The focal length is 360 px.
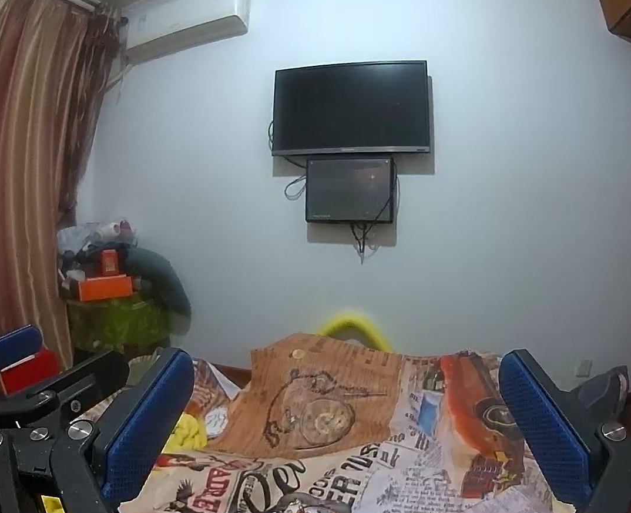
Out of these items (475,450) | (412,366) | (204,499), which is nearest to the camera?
(204,499)

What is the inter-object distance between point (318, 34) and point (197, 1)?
2.604 feet

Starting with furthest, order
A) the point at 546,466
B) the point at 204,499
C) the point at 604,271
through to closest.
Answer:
1. the point at 604,271
2. the point at 204,499
3. the point at 546,466

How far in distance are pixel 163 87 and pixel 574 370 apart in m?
2.783

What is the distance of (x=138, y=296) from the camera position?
169.6 cm

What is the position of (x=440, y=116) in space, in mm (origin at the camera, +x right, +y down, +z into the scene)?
(563, -645, 1503)

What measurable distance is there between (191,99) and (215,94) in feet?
0.537

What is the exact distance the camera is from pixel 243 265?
182.5 centimetres

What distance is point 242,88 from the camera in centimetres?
175.3

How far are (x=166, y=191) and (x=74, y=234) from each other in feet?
2.033

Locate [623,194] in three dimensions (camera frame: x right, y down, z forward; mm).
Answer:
(1483, -301, 1271)

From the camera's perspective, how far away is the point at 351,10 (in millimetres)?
1556

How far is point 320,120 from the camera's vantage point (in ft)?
5.211

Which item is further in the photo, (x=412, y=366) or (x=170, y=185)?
(x=170, y=185)

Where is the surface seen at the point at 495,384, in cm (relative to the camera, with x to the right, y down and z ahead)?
(46.2, 33.7, 81.9)

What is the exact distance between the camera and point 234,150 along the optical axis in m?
1.792

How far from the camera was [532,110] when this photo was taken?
4.507ft

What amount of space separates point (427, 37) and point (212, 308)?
1782mm

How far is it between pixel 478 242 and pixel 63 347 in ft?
7.218

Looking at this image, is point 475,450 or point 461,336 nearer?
point 475,450

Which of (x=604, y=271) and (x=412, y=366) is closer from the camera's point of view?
(x=412, y=366)

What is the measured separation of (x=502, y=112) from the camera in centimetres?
141.8

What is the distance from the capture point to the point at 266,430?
77.4 cm
